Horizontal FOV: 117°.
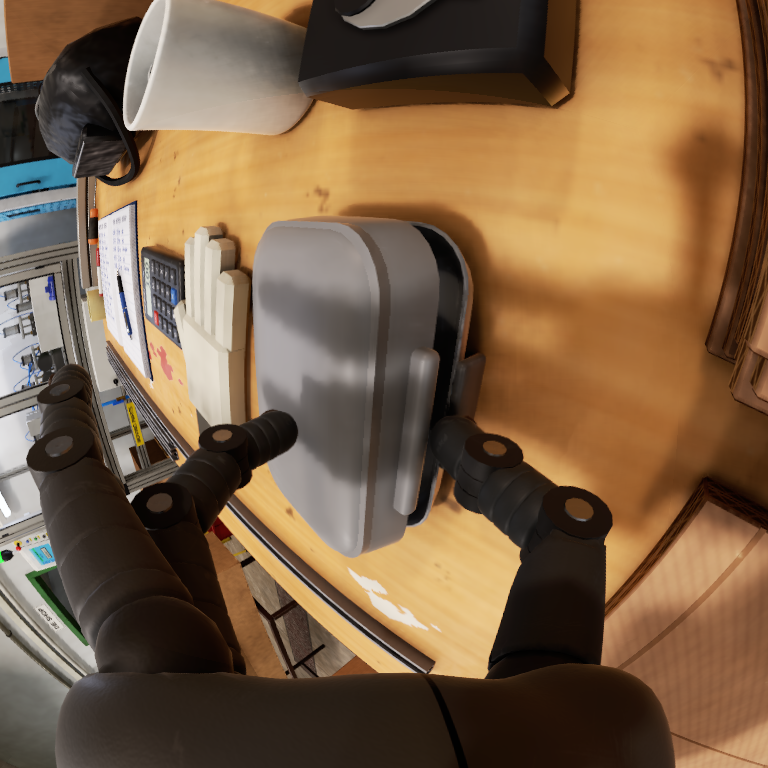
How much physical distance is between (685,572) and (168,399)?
24.01 inches

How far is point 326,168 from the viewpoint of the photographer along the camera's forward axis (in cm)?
17.8

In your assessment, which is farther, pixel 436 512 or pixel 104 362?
pixel 104 362

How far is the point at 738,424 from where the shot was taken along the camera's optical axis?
0.284ft

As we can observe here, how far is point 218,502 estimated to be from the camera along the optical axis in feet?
0.307

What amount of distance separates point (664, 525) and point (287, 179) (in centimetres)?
26.3

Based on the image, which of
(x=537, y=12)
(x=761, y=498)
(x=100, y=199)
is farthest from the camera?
(x=100, y=199)

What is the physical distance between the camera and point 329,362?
0.121m

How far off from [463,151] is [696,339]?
0.111 meters

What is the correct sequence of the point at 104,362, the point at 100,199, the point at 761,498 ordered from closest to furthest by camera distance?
the point at 761,498 → the point at 100,199 → the point at 104,362

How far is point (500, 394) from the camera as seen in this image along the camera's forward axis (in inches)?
5.92

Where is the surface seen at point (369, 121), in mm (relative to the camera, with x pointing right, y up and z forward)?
(-7, 127, 151)

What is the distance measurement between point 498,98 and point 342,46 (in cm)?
6.3

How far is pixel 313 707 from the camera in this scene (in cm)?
2.5

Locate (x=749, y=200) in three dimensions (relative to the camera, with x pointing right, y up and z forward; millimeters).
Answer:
(107, 53, 62)

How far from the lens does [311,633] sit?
2721 mm

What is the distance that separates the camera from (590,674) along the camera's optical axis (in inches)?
1.33

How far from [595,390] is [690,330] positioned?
0.138 ft

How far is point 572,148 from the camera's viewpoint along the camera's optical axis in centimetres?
10.1

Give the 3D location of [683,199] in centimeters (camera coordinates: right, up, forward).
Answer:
(9.5, 5.9, 8.2)

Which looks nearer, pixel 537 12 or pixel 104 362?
pixel 537 12

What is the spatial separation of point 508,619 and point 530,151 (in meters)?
0.144

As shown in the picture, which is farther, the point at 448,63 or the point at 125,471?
the point at 125,471
